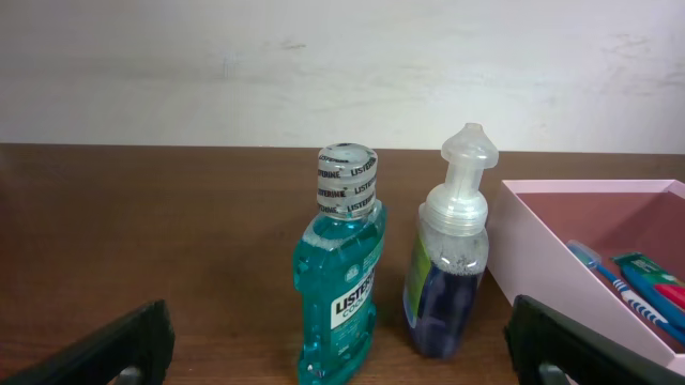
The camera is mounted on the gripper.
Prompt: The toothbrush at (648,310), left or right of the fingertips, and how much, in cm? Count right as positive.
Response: 27.9

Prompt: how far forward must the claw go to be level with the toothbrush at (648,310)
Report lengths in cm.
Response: 16.5

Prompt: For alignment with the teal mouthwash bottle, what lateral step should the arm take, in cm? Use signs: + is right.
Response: -0.2

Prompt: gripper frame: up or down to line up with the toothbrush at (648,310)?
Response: down

